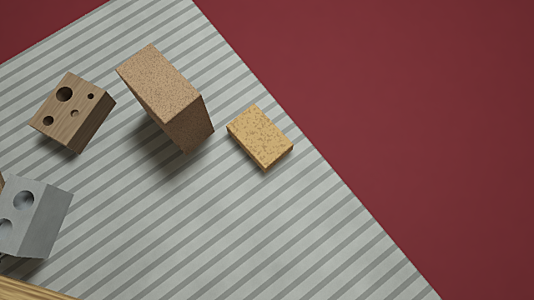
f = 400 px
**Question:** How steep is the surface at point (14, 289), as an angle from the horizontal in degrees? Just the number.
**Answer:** 0

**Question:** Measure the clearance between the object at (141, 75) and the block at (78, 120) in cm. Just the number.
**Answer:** 3.9

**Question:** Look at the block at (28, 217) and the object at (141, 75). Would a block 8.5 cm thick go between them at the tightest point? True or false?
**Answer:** True

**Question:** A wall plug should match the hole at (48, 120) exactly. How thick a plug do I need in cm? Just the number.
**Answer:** 1.3

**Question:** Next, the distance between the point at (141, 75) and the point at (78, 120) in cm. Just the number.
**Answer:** 11.9

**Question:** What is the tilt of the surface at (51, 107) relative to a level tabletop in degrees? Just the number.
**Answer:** 0

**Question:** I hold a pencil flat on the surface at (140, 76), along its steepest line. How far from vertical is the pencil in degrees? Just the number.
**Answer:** 90

